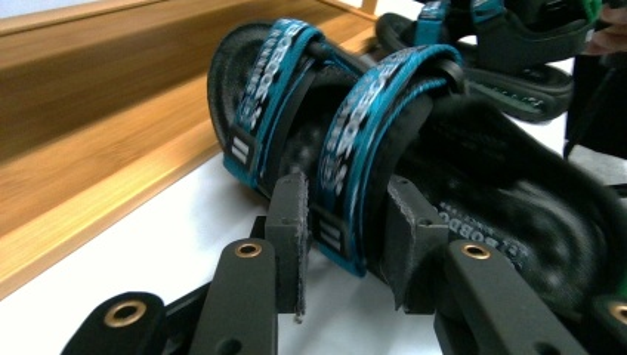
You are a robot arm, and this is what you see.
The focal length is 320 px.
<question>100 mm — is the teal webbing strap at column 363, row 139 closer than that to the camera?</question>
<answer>yes</answer>
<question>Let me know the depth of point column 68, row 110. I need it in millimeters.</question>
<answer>202 mm</answer>
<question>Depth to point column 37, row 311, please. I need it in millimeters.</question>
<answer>126 mm</answer>
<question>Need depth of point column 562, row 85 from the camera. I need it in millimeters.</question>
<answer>279 mm</answer>
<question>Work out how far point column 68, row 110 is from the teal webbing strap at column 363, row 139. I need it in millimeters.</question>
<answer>209 mm</answer>
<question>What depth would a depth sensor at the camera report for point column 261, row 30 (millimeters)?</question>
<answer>137 mm</answer>
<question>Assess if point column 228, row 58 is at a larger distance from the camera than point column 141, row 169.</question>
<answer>no</answer>
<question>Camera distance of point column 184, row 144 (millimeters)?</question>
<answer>191 mm</answer>
